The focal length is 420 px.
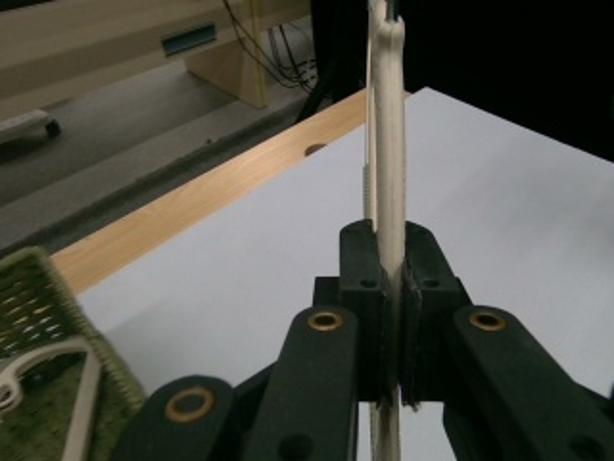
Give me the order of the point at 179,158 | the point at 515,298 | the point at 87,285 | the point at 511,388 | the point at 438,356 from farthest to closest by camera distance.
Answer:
the point at 179,158, the point at 87,285, the point at 515,298, the point at 438,356, the point at 511,388

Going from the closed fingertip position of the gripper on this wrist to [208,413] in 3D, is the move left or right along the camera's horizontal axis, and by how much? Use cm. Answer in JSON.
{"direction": "left", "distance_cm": 3.2}

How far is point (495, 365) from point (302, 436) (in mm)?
29

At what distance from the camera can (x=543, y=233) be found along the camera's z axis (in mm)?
463

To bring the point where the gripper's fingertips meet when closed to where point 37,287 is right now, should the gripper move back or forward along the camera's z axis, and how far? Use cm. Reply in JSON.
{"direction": "forward", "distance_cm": 21.5}

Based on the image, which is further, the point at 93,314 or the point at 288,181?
the point at 288,181

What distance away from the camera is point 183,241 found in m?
0.475

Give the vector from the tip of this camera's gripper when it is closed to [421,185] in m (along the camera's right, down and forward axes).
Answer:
(0.129, -0.065, 0.418)

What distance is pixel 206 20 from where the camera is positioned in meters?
1.480

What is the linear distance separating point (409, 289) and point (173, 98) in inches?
79.97

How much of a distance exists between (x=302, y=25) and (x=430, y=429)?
2117 millimetres

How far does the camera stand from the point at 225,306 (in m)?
0.411

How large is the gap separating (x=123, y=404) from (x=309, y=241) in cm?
23.3

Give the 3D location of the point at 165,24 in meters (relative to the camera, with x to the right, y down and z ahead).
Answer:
(-0.461, -0.679, 1.394)

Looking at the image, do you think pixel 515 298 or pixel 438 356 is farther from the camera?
pixel 515 298

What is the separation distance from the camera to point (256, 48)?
1.658 metres

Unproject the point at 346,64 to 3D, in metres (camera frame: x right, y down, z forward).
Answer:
(0.154, -0.640, 1.588)

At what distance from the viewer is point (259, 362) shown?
0.368 metres

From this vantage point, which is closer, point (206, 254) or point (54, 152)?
point (206, 254)

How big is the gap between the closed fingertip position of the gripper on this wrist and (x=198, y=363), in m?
0.302

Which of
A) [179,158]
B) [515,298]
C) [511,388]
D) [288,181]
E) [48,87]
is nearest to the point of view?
[511,388]

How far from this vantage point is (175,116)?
5.944 feet

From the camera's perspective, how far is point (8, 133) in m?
1.579

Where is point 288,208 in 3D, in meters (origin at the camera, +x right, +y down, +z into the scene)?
(-0.021, -0.027, 0.507)

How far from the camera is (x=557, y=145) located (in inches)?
23.02

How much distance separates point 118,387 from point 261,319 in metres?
0.130

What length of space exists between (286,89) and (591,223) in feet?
5.425
